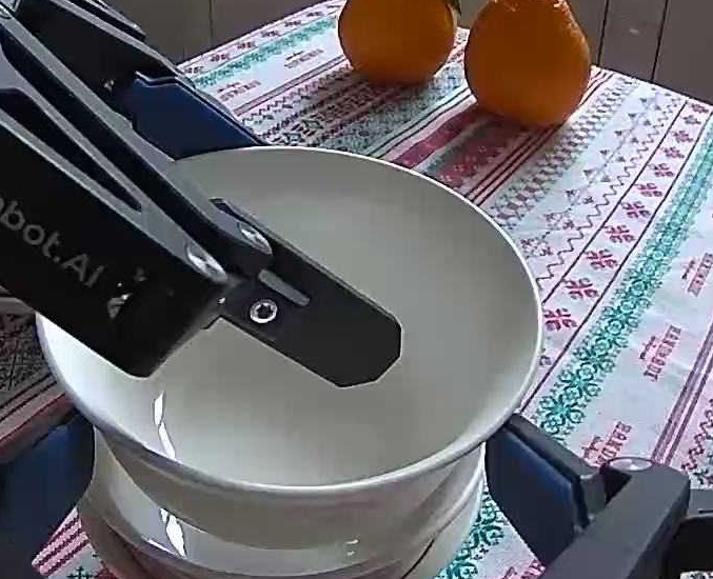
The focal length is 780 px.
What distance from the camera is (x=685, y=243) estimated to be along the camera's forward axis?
1.300ft

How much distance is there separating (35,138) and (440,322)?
0.11 metres

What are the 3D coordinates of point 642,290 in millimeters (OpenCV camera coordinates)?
(139, 2, 364)

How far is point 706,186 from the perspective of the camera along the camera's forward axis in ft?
1.45

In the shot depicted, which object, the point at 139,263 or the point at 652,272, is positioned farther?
the point at 652,272

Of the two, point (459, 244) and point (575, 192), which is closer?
point (459, 244)

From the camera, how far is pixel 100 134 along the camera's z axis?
4.57 inches

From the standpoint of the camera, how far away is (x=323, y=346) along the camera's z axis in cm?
14.2

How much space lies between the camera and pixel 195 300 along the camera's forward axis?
0.10m

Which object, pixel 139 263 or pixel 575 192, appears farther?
pixel 575 192

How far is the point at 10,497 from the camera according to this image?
105 millimetres

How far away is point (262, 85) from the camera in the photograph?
20.22 inches

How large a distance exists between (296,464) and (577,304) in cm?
21.2

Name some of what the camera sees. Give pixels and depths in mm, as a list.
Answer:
- white bowl (452, 312): 179 mm

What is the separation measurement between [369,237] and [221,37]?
137.0cm

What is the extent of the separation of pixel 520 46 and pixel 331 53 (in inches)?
6.68

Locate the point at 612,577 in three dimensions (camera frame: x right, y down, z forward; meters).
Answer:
(0.026, 0.029, 0.071)

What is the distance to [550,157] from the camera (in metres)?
0.46
